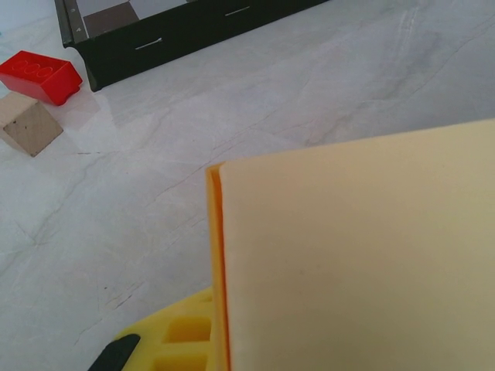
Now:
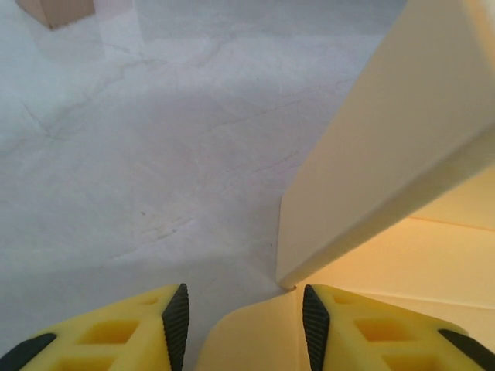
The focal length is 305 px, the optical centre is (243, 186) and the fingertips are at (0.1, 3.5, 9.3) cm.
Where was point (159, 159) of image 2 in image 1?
[116, 238]
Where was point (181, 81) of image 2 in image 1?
[130, 164]
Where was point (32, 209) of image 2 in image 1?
[26, 306]
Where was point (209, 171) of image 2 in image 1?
[155, 237]
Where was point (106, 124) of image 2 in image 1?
[75, 221]
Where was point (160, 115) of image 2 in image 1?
[115, 200]
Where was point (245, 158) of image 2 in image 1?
[184, 215]
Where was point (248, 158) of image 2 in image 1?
[187, 215]
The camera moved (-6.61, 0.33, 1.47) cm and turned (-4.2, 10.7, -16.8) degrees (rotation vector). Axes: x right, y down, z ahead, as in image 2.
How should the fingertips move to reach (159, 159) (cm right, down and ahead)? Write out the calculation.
Same point in image 1: (116, 238)
Lens distortion: small
Corrected for the turn = (116, 238) rotated by (4.2, -10.7, 16.8) degrees = (37, 168)
Shift in x = 37 - 159 = -122 px
Pixels from centre = 37 - 243 = -206 px
Depth = (focal length * move right - pixels from centre * move ahead) / shift = (305 * (-6.61) - (-206) * 1.47) / (-122) = (-2016.05 - (-302.82)) / (-122) = -1713.23 / (-122) = 14.0 cm
Right of the camera = (x - centre x) * depth / focal length = (159 - 243) * 14.0 / 305 = -3.9 cm
Down from the camera = (y - centre y) * depth / focal length = (159 - 186) * 14.0 / 305 = -1.2 cm
Offset = (right, down, depth) - fingertips = (-3.9, -1.2, 14.0) - (0.1, 3.5, 9.3) = (-4.0, -4.7, 4.7) cm
Would closing now pinch that exact spot? no
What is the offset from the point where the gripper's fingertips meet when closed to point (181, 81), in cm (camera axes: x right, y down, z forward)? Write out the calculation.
Same point in image 1: (130, 164)
Lens distortion: small
Corrected for the turn = (130, 164) rotated by (4.2, -10.7, 16.8) degrees = (75, 94)
Shift in x = 75 - 181 = -106 px
Pixels from centre = 75 - 243 = -168 px
Depth = (focal length * move right - pixels from centre * move ahead) / shift = (305 * (-6.61) - (-168) * 1.47) / (-106) = (-2016.05 - (-246.96)) / (-106) = -1769.09 / (-106) = 16.7 cm
Right of the camera = (x - centre x) * depth / focal length = (181 - 243) * 16.7 / 305 = -3.4 cm
Down from the camera = (y - centre y) * depth / focal length = (81 - 186) * 16.7 / 305 = -5.7 cm
Offset = (right, down, depth) - fingertips = (-3.4, -5.7, 16.7) - (0.1, 3.5, 9.3) = (-3.5, -9.2, 7.4) cm
Would closing now pinch that exact spot? no
